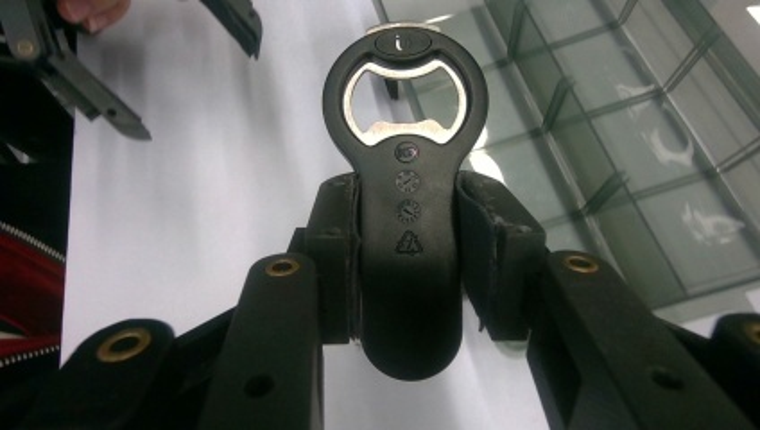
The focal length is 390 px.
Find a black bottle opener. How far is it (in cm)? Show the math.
Location: (404, 156)
Edge pixels: (405, 24), (405, 378)
Span in the image = 378 - 24 = 354 px
Physical span ~ 8.5 cm
Distance = focal length * physical span / span in the image = 390 * 8.5 / 354 = 9.4 cm
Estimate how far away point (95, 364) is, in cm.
5.2
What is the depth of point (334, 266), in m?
0.074
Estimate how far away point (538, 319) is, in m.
0.072
